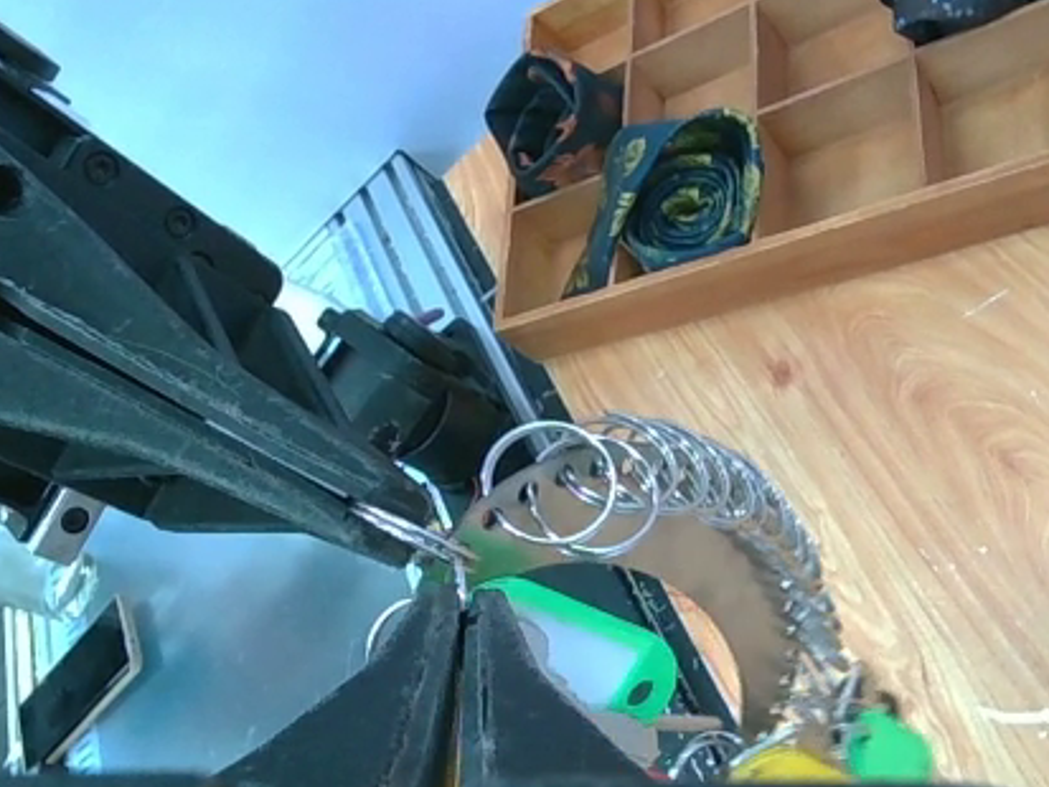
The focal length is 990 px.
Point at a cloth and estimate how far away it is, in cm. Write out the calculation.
Position in the image: (681, 184)
Opposite edges: (634, 125), (677, 263)
Span in pixels = sqrt((677 - 634)^2 + (263 - 125)^2) = 145 px
Real span: about 8.1 cm
Distance from the camera = focal length * real span / span in pixels = 990 * 8.1 / 145 = 55.3 cm
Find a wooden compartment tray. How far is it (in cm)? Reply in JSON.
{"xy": [908, 153], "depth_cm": 51.8}
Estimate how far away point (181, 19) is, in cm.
68.7
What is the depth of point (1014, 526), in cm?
43.1
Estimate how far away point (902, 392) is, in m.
0.484
